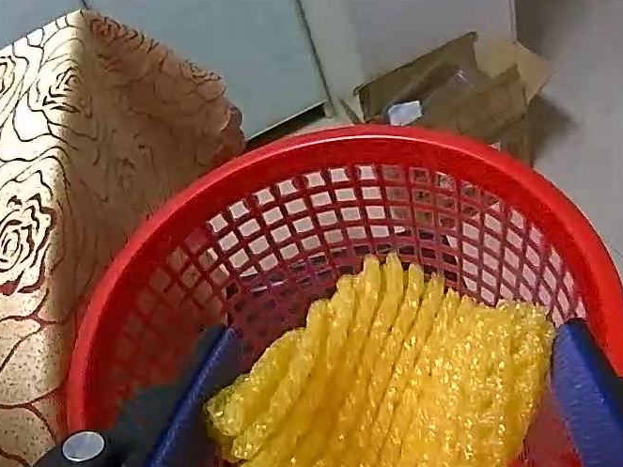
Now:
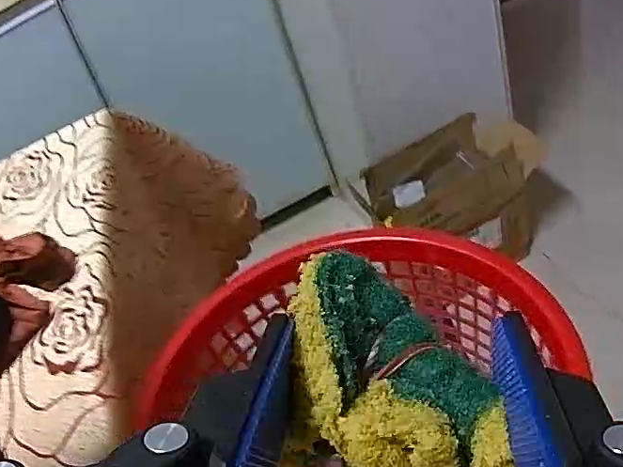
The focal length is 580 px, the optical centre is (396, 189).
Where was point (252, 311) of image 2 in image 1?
[218, 222]
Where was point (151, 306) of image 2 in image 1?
[112, 220]
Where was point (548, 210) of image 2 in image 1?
[550, 138]
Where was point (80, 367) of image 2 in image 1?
[19, 288]
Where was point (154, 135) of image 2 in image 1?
[130, 40]
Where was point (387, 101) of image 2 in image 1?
[385, 15]
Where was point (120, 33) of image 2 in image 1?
out of view
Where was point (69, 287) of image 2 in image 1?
[17, 198]
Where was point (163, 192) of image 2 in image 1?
[139, 100]
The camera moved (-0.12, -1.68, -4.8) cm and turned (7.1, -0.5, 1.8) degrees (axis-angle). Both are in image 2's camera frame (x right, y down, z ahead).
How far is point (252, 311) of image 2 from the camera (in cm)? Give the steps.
In image 1: (218, 222)
Lens distortion: too large to triangulate
Estimated depth ≈ 30.6 cm
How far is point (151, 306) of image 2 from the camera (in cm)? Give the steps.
In image 1: (112, 220)
Lens distortion: too large to triangulate
Estimated depth ≈ 35.6 cm
